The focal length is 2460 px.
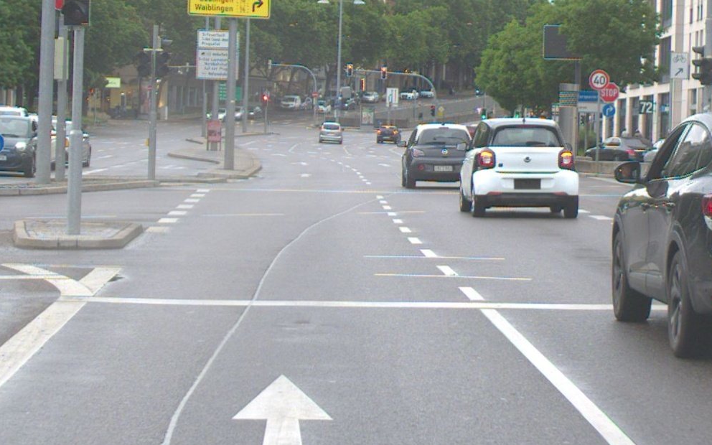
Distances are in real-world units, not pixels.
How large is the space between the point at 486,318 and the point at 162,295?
2.97 meters

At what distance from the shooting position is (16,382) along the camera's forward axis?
13.9 m

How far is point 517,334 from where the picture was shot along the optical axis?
56.5 ft

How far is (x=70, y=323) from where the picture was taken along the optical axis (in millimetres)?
17639

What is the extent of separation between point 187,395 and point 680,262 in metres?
4.04

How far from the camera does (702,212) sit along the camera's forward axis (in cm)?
1575

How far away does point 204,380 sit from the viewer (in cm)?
1421

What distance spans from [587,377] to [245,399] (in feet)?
7.64

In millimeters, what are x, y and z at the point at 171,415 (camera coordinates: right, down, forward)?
(-963, 1004, 12860)

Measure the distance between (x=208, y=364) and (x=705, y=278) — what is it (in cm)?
311

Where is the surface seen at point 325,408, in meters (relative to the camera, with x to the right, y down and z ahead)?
(-0.16, 0.98, 13.04)

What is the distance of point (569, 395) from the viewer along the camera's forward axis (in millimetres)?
13698

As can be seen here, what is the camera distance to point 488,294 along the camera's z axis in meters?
20.8

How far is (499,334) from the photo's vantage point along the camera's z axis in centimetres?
1689

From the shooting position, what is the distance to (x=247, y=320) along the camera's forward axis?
18084 millimetres

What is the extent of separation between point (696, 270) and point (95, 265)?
970 cm

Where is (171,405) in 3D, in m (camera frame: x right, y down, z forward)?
(-0.98, 0.97, 13.10)

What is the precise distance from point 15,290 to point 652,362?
7039mm
